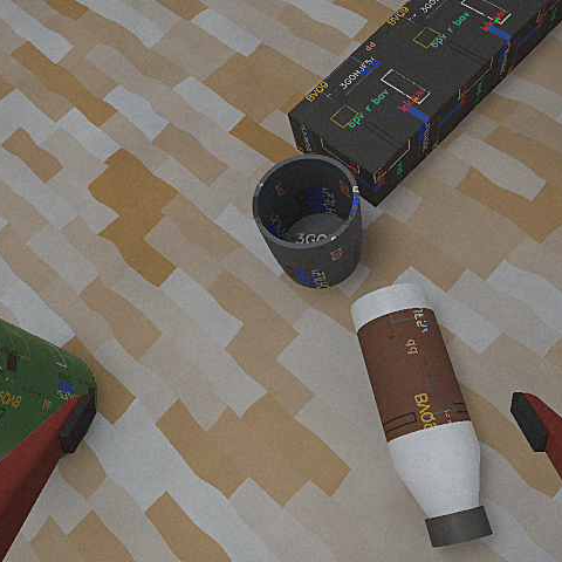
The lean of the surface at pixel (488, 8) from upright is 90°.
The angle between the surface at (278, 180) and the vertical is 0°.
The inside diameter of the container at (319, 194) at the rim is 2.1 in.
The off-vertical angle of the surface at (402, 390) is 68°.
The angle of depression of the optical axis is 65°.
